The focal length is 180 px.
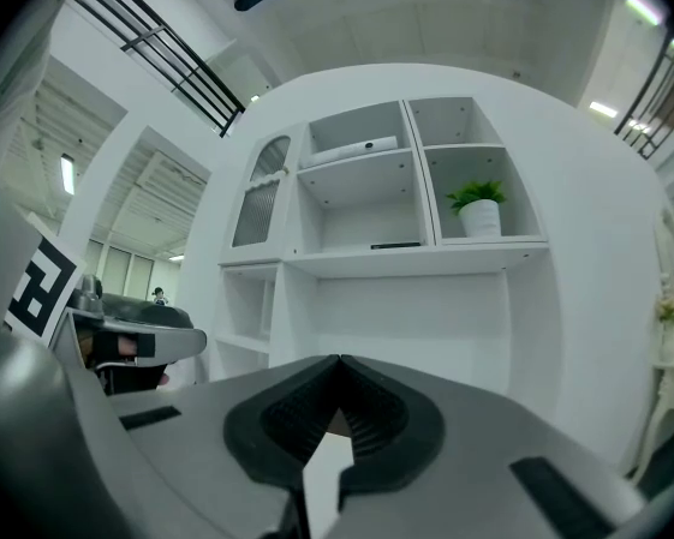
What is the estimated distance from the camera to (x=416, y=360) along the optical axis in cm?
51.2

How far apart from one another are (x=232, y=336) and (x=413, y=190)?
799mm

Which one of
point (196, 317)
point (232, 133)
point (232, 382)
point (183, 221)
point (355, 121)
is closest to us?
point (232, 382)

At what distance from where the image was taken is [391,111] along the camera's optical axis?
564mm

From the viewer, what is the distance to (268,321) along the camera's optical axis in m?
0.730

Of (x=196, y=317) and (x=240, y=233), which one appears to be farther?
(x=196, y=317)

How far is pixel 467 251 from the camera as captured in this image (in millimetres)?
342

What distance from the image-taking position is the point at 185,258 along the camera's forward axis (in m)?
1.214

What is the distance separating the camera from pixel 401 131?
61.7 centimetres

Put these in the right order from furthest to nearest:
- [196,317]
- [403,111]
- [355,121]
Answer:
[196,317]
[355,121]
[403,111]

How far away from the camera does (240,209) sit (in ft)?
2.056

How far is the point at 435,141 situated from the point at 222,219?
130.5 cm

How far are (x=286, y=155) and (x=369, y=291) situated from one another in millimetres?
594

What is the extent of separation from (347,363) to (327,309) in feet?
1.885

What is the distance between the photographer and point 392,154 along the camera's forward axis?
46.8 cm

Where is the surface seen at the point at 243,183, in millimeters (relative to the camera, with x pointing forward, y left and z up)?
(672, 393, 361)

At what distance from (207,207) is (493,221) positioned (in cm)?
174.8

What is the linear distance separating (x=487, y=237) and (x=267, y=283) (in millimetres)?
798

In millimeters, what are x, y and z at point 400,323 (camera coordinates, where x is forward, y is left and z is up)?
(561, -208, -178)

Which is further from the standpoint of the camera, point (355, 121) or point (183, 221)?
point (183, 221)

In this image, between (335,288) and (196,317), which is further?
(196,317)

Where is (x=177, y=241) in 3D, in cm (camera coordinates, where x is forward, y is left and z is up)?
(362.0, 392.0, 67.5)

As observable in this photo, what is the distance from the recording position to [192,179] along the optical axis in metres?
1.810
